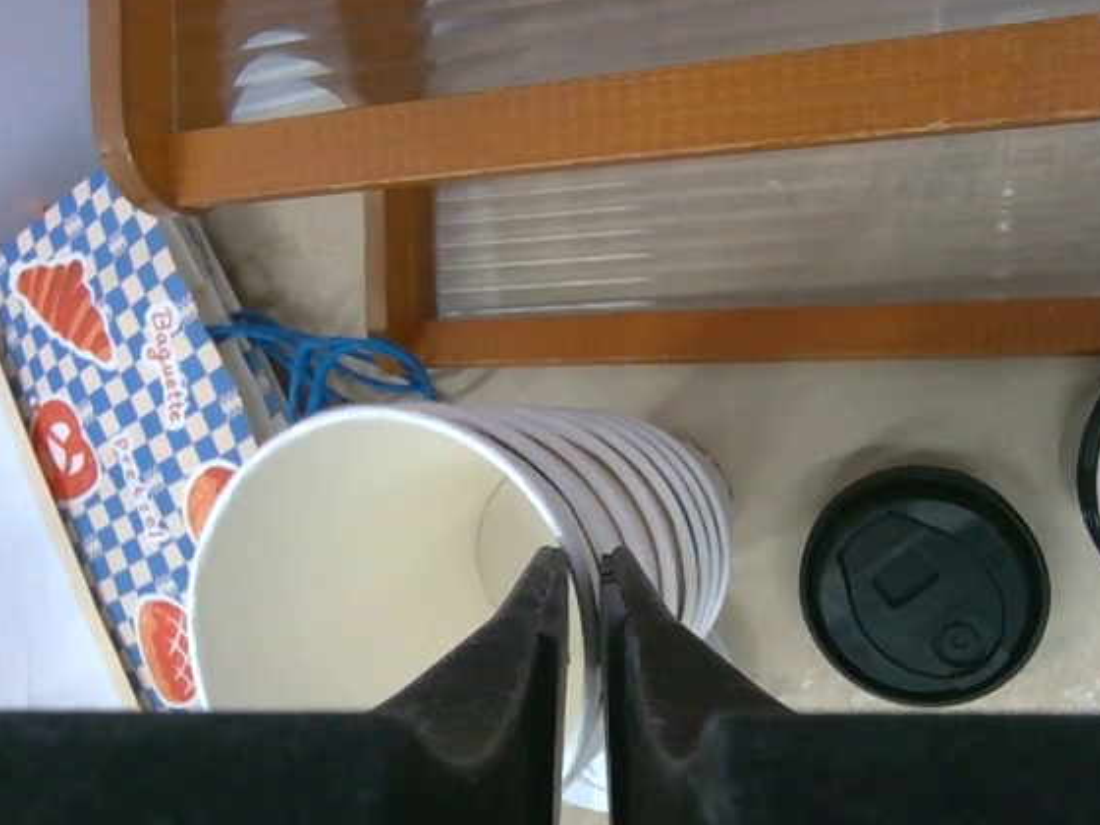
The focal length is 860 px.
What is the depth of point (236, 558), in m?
0.176
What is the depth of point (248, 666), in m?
0.179
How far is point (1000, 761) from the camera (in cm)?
3.3
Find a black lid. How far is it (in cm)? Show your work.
Location: (928, 590)
Edges: (800, 585), (1047, 585)
Size in pixels = 1047 - 800 = 247 px
Actual size ≈ 8.6 cm
Distance = focal length · actual size / size in pixels = 860 · 8.6 / 247 = 29.9 cm
